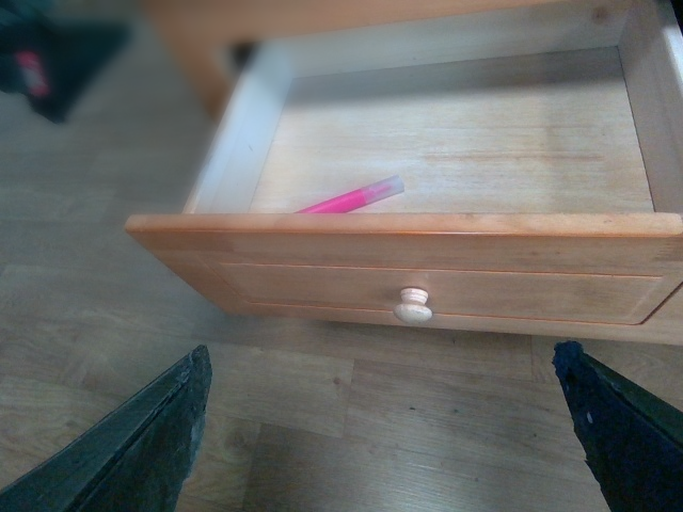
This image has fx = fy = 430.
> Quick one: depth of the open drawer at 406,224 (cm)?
22.3 cm
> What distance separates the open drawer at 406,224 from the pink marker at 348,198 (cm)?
14.9 cm
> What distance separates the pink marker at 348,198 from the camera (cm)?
36.5 cm
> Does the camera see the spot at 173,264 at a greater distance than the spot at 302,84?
no
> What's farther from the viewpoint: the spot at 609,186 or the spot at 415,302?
the spot at 609,186
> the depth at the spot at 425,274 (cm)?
25.9 cm
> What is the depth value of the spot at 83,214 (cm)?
95.0 cm
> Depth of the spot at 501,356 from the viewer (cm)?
57.7 cm
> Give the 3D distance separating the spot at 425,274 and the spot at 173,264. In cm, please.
18.3 cm
